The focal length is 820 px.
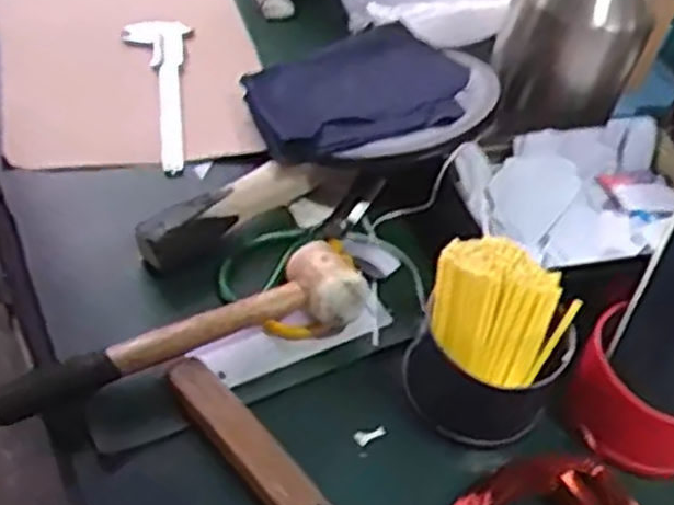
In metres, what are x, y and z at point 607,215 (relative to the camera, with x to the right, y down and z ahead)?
(0.223, -0.031, 0.682)

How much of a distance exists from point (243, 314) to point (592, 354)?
240 millimetres

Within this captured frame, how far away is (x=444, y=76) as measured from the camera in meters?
0.70

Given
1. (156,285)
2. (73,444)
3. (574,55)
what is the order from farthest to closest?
(574,55) > (156,285) > (73,444)

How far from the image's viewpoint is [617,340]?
565 mm

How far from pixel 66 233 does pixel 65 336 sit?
88 millimetres

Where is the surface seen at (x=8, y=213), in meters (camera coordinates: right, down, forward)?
(-0.263, -0.032, 0.645)

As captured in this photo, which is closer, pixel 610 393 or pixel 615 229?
pixel 610 393

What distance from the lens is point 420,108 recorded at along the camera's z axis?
0.68m

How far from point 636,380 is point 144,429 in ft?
1.08

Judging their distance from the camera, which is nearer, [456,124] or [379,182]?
[456,124]

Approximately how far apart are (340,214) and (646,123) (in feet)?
0.92

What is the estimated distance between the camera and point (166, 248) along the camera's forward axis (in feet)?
2.00

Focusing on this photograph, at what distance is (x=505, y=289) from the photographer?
545 millimetres

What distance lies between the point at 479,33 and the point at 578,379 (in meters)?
0.40

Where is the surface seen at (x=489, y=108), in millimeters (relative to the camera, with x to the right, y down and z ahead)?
(125, -118, 676)

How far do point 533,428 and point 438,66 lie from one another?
32.1cm

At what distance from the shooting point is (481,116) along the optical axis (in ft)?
2.18

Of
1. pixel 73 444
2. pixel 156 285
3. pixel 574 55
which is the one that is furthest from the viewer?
pixel 574 55

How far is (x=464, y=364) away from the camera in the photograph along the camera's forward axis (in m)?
0.55

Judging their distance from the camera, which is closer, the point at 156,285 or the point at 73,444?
the point at 73,444

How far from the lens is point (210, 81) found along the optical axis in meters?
0.86

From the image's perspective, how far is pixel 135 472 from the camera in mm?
517
